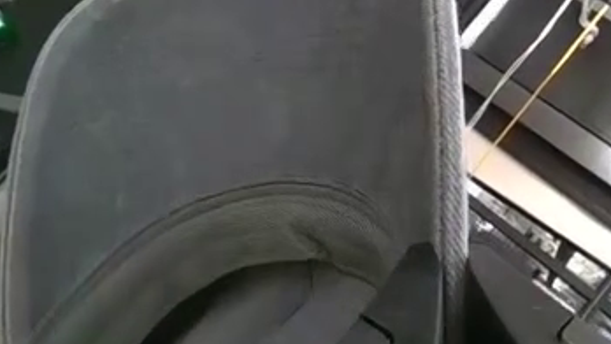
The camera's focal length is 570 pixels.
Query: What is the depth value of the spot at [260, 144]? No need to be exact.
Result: The range from the camera to the spot at [260, 144] is 16 cm.
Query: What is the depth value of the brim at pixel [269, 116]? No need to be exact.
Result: The range from the camera to the brim at pixel [269, 116] is 16 cm.
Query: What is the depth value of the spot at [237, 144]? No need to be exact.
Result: The range from the camera to the spot at [237, 144] is 16 cm.
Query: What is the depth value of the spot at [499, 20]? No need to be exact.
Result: The range from the camera to the spot at [499, 20] is 414 cm.
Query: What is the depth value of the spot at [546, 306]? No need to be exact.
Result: The range from the camera to the spot at [546, 306] is 7 cm.
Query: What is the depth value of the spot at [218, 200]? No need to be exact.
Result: The range from the camera to the spot at [218, 200] is 16 cm.
